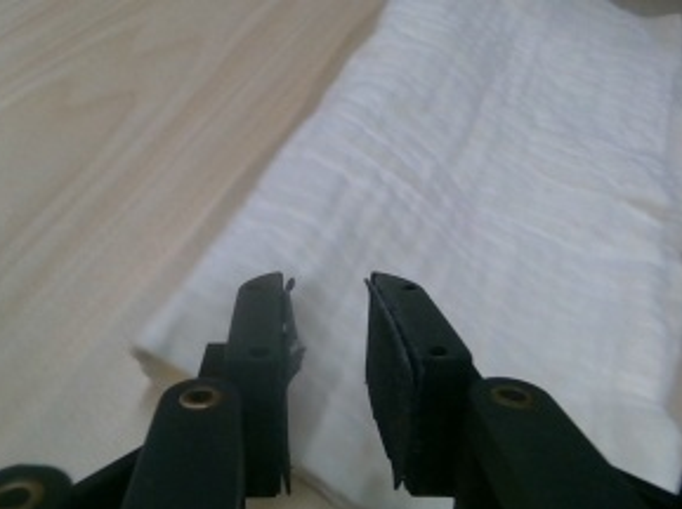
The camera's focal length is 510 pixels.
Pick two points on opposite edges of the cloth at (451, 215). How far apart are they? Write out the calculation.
Real span ≈ 14.4 cm
Edge pixels: (317, 114), (672, 380)
Apparent span = √((672 − 317)² + (380 − 114)²) = 444 px
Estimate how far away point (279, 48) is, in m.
0.208
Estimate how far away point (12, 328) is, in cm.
13.3
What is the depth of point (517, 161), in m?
0.193
